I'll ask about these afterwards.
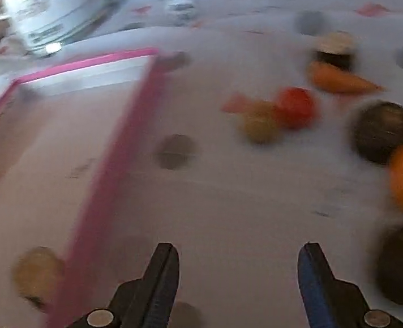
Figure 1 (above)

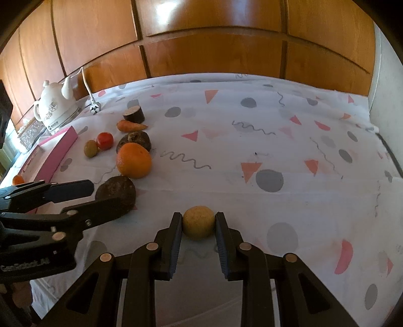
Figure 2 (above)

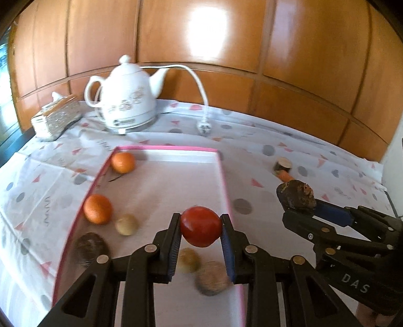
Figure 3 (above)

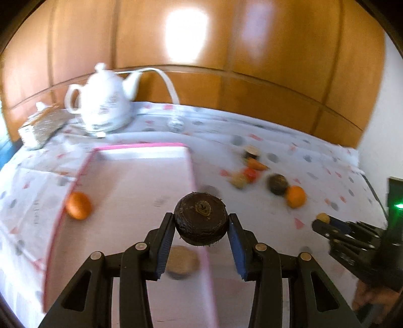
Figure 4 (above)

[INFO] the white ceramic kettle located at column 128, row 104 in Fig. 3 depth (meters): 0.327
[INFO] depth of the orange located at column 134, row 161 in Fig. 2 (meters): 0.148
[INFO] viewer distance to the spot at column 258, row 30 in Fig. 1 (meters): 0.320
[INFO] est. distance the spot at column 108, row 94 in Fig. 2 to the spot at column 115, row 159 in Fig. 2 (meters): 0.354
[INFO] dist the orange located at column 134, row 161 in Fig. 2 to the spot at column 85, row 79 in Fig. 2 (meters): 0.380
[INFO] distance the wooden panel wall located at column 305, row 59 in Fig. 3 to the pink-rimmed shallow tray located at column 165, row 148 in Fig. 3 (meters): 0.478
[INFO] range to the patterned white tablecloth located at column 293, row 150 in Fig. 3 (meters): 0.349
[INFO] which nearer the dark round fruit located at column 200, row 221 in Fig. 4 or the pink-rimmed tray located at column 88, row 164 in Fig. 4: dark round fruit
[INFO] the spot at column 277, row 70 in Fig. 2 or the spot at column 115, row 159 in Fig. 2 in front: spot at column 115, row 159 in Fig. 2
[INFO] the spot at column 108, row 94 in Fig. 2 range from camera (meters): 0.392
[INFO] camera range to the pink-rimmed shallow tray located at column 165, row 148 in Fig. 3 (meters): 0.278
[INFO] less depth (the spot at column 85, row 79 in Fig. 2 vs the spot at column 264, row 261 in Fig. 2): spot at column 264, row 261 in Fig. 2
